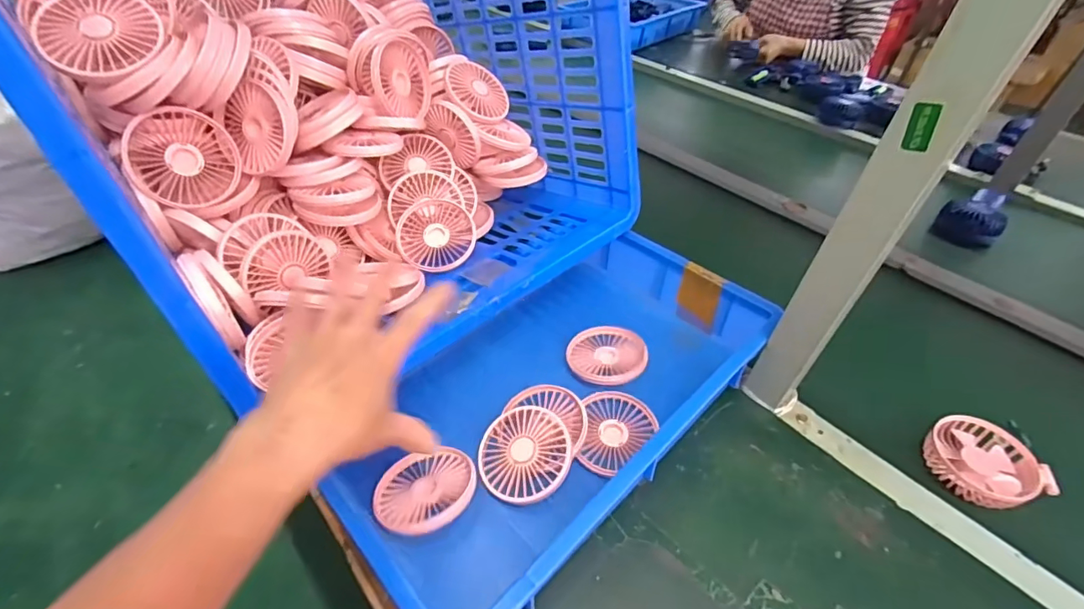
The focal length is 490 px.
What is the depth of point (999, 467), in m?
0.472
